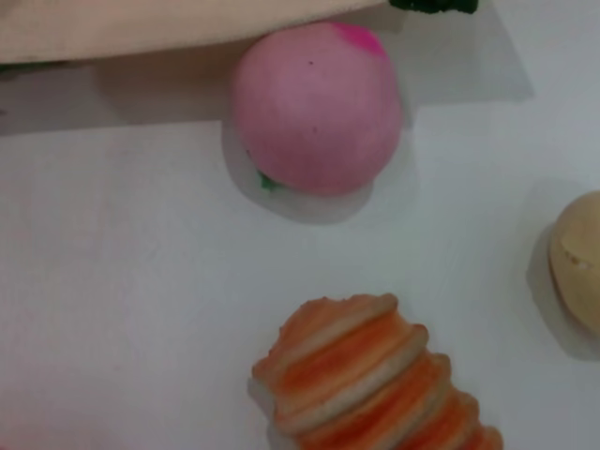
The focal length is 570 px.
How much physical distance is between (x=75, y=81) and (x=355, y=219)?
0.390 feet

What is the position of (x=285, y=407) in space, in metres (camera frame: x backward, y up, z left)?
(-0.164, -0.052, 0.006)

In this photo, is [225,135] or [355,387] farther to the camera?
[225,135]

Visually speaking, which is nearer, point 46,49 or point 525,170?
point 46,49

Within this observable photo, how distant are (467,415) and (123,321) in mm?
114

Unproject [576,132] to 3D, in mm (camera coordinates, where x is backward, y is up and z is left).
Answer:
(-273, 45, -129)

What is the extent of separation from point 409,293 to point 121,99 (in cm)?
13.3

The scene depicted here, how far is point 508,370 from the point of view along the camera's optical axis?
223 mm

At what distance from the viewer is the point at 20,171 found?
19.8 cm

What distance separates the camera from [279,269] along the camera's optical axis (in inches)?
8.32

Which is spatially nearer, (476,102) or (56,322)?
(56,322)

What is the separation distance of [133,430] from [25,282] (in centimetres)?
5.9

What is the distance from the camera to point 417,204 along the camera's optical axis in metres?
0.24

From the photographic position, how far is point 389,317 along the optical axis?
17.6 centimetres

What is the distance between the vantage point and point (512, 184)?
0.25 meters

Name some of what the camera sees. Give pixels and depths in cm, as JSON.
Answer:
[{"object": "bread", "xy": [376, 380], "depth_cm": 16.0}, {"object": "pink ball", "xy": [317, 106], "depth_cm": 17.8}]

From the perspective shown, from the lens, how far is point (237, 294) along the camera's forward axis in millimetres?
204

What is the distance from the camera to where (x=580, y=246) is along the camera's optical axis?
215 millimetres
